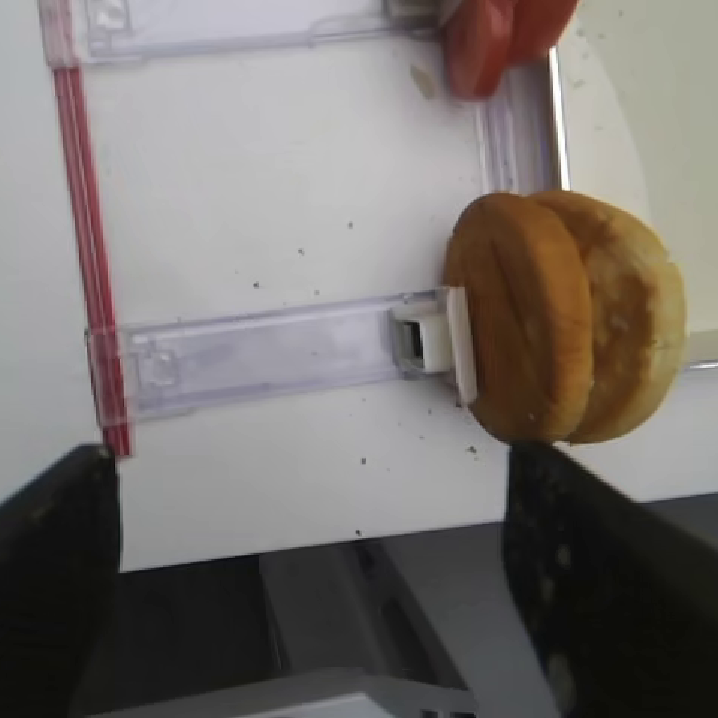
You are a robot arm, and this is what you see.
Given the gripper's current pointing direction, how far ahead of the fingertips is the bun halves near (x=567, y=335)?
94 mm

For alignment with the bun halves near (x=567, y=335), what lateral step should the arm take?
right: 75 mm

